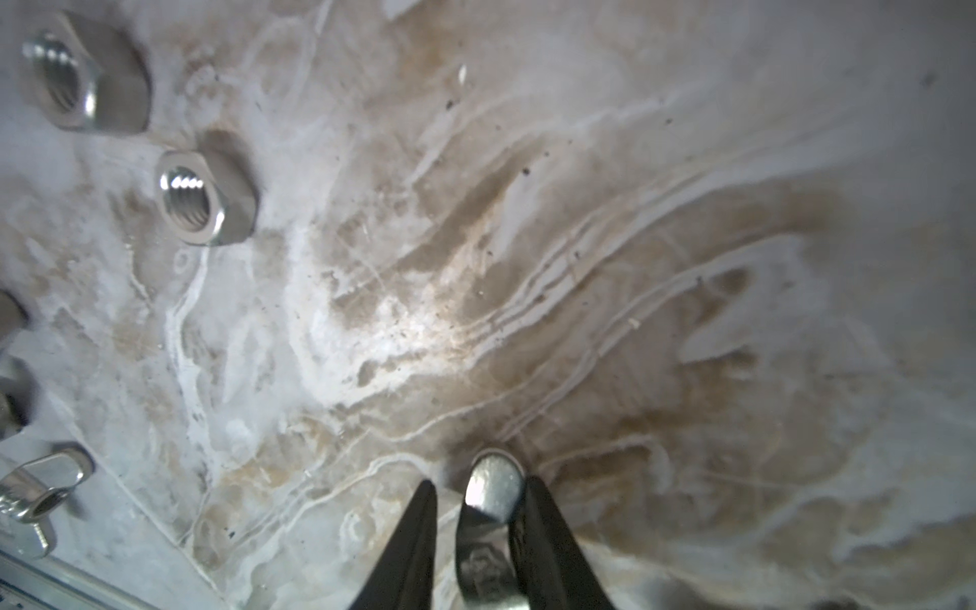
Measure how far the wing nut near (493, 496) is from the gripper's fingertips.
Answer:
3 mm
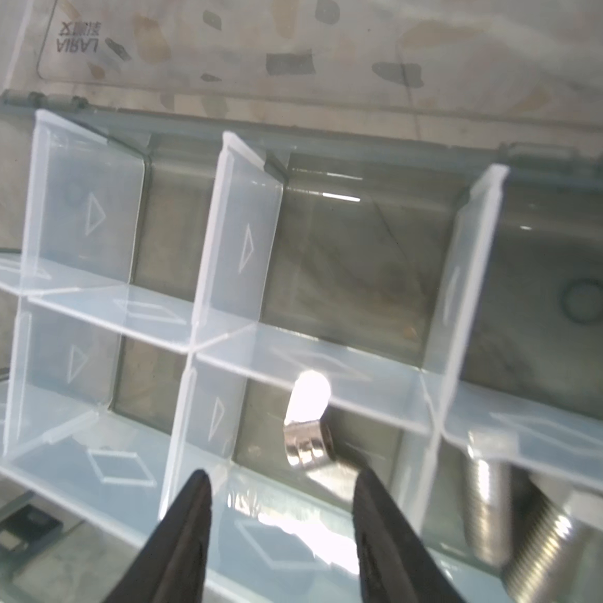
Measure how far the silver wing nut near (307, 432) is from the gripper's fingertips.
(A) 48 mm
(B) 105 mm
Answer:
A
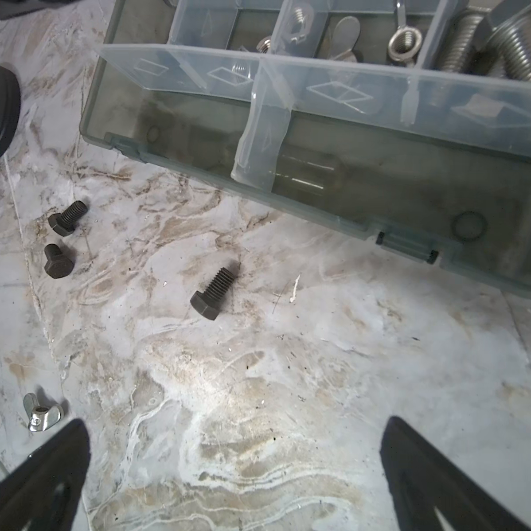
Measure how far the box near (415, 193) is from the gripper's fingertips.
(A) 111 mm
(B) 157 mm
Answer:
B
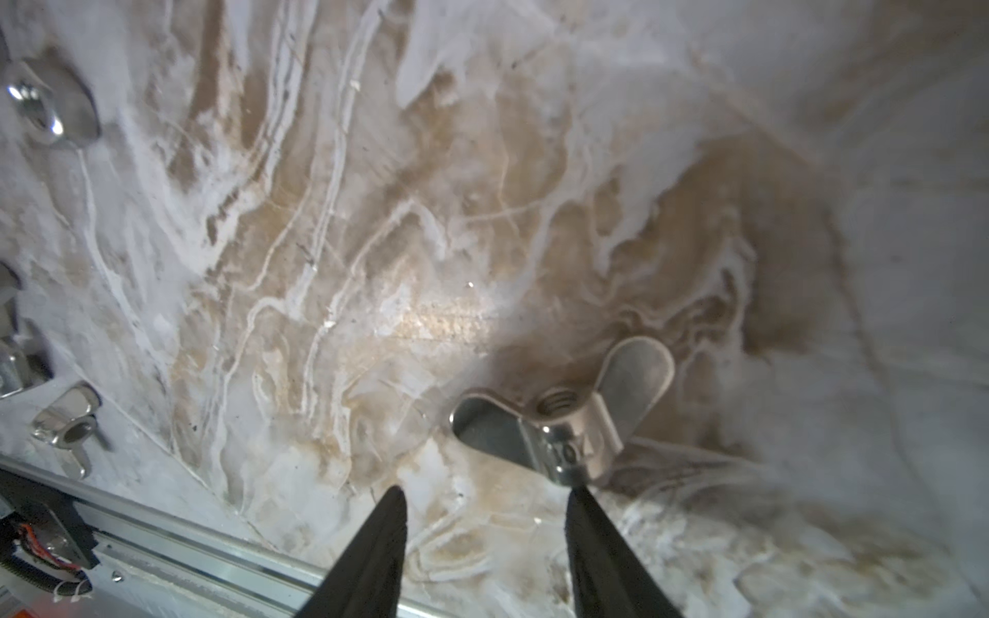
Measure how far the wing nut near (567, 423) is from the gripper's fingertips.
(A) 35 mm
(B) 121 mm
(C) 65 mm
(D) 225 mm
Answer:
A
